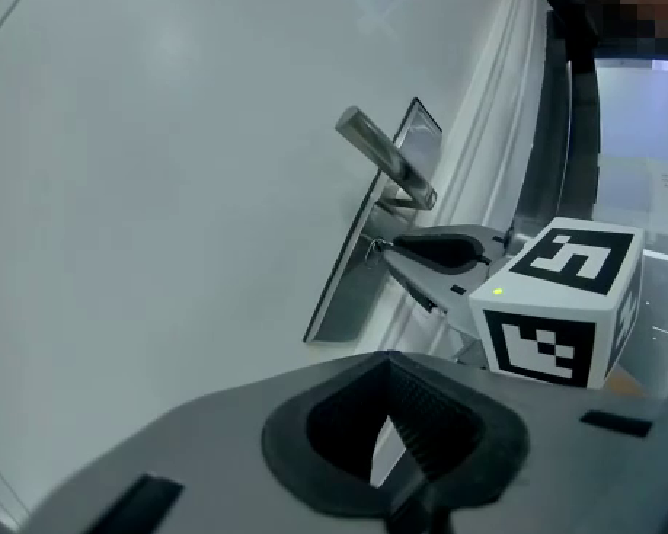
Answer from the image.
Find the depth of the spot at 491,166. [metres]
0.273 m, roughly.
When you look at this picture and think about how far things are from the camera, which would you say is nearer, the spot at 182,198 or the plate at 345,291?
The spot at 182,198, by the look of it.
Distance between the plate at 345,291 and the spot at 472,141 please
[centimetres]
About 28.9 cm apart.
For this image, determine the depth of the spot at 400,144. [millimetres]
Somewhere near 236 mm.
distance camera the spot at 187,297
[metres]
Maybe 0.184 m.
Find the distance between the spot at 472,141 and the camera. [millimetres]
That's 256 mm.
